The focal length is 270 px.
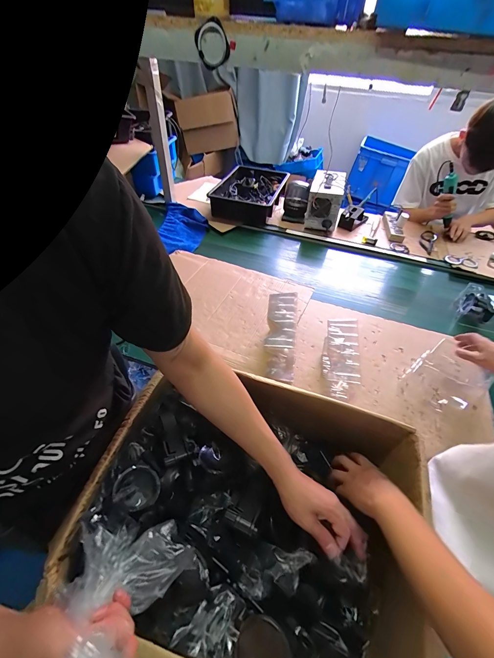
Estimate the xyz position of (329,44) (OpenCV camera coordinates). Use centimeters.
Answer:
(11.8, -40.6, 39.1)

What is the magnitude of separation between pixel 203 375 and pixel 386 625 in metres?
0.451

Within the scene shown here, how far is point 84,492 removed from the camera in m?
0.387

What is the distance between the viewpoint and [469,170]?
913 millimetres

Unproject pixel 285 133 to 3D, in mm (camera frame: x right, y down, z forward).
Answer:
(242, -1234, 1728)

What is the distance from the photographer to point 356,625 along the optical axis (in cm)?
40.7

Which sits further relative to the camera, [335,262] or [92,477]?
[335,262]

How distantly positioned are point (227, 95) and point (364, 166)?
0.948 m

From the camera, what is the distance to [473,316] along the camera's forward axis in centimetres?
77.6

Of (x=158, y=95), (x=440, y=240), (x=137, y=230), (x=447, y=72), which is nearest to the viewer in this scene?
(x=137, y=230)

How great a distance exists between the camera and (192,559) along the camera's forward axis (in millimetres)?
350

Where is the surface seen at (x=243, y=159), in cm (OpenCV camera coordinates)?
(-2.2, -118.4, 191.1)

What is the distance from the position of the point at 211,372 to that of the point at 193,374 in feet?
0.083

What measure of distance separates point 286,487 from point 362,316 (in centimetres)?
53.8

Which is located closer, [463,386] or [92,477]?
[92,477]

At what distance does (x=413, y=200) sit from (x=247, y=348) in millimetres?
1028

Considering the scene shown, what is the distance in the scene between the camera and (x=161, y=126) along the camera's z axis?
2.861 ft

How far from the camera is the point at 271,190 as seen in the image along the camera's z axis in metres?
1.138

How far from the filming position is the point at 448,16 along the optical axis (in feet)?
1.006

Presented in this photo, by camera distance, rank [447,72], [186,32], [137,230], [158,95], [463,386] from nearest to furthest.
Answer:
[137,230]
[447,72]
[186,32]
[463,386]
[158,95]

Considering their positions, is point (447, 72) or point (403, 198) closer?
point (447, 72)

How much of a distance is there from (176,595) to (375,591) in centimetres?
30.0

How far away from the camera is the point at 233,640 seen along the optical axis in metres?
0.340
